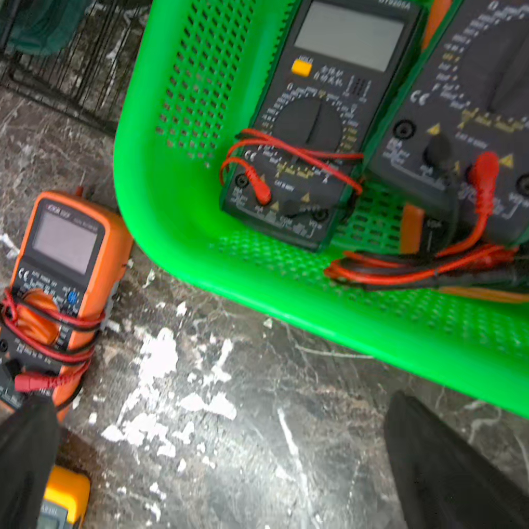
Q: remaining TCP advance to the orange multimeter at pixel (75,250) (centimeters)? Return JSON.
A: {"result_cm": 17.0}
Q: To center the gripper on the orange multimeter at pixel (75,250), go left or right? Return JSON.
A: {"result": "left"}
